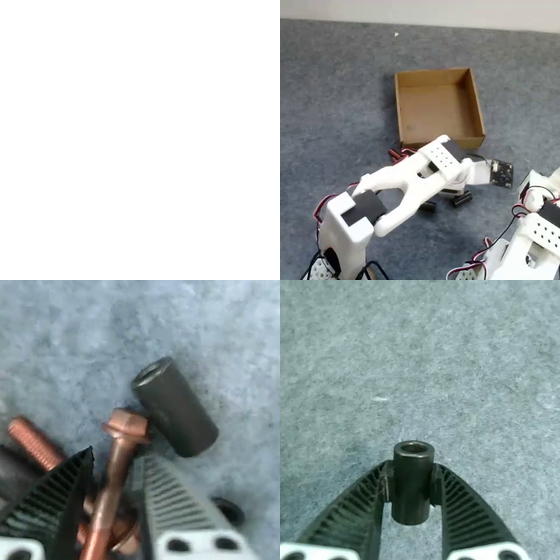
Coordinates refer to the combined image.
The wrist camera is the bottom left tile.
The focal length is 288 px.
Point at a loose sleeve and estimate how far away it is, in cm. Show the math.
Pixel: (174, 407)
Opposite edges: (147, 366), (202, 451)
Size in pixels = √((202 - 147)² + (451 - 366)²) = 101 px
Physical size ≈ 3.6 cm
Distance = focal length × physical size / size in pixels = 288 × 3.6 / 101 = 10.3 cm
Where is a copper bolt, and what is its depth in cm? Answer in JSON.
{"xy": [126, 428], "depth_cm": 10.3}
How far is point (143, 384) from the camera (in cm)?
9.8
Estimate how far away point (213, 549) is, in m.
0.072
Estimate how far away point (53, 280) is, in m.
0.101
